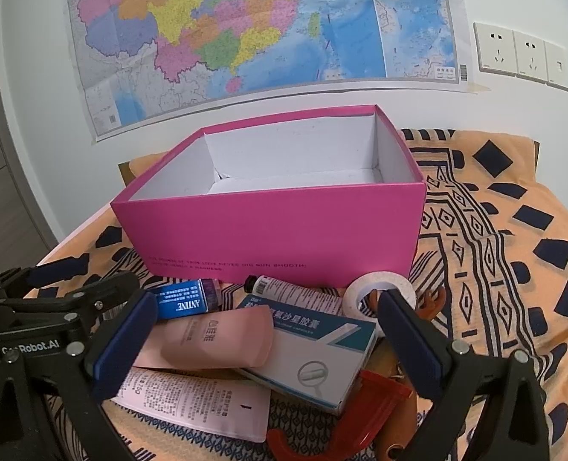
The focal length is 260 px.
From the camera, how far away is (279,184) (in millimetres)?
417

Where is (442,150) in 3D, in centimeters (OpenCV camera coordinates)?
(26.5, -12.7, 36.3)

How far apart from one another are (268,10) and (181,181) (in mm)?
331

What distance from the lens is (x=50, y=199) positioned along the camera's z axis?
93.4cm

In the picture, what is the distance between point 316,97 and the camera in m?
0.412

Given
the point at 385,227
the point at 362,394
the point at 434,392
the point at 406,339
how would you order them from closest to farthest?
the point at 434,392
the point at 406,339
the point at 362,394
the point at 385,227

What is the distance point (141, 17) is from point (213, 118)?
31.5cm

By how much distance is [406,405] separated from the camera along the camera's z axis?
5.20 inches

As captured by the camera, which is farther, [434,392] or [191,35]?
[191,35]

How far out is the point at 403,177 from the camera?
8.80 inches

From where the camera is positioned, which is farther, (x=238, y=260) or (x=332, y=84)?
(x=332, y=84)

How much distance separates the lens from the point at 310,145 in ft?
1.306

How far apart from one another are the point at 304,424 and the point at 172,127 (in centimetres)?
59.3

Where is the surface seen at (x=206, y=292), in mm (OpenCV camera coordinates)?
(-61, 49, 197)

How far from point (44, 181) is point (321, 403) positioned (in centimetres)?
144.2

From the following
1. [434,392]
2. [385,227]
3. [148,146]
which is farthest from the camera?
[148,146]

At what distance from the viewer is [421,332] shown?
0.079 metres

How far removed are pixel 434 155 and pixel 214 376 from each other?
430mm

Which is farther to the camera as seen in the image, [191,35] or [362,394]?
[191,35]

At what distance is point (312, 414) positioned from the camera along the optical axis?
144mm

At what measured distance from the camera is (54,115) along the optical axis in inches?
23.81

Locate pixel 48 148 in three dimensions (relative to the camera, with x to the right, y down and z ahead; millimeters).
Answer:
(-978, -330, 721)

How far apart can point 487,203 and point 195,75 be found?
56.2 centimetres
